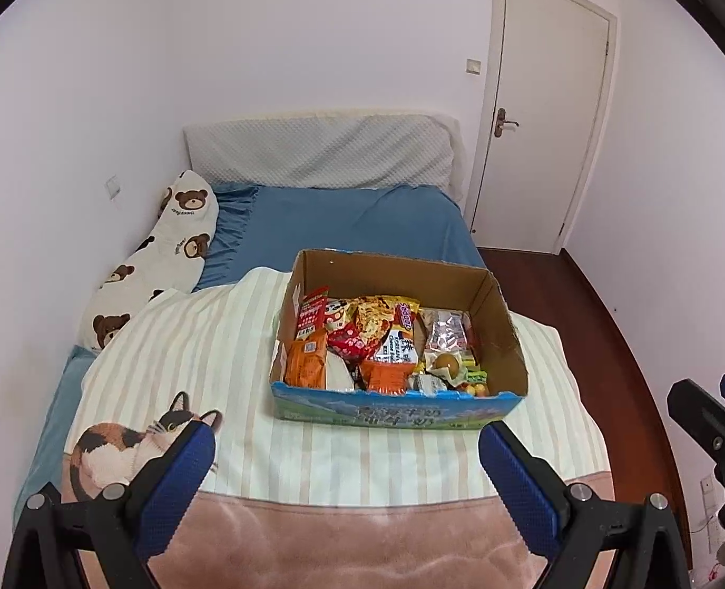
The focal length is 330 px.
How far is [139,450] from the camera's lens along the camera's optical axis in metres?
0.344

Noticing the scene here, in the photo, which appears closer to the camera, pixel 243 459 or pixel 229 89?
pixel 243 459

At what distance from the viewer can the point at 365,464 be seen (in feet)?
1.273

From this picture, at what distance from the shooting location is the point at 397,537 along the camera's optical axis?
0.328 metres

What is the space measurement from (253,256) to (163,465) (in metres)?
1.283

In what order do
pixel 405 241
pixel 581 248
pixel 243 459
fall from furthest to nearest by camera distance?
pixel 581 248, pixel 405 241, pixel 243 459

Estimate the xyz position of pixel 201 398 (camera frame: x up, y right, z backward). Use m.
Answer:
(-0.151, -0.240, -0.418)

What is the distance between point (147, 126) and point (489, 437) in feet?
5.592

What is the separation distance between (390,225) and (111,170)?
124.6 centimetres

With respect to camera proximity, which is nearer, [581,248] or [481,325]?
[481,325]

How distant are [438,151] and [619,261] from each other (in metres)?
1.335

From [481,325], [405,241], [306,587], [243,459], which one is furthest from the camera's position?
[405,241]

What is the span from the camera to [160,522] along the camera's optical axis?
5.6 cm

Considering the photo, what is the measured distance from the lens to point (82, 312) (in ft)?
2.687

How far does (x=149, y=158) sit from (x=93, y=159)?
0.414 m

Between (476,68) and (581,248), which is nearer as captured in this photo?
(476,68)

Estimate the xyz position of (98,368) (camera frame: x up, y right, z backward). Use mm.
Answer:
(-117, -462, -414)

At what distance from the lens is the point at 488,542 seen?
32.1 cm

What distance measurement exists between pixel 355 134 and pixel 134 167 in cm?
112.2

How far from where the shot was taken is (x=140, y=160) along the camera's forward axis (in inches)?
44.23

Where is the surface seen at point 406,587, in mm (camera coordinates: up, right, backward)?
(-367, 64, -281)

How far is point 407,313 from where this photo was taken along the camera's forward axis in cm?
53.3

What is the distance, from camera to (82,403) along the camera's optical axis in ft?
1.185
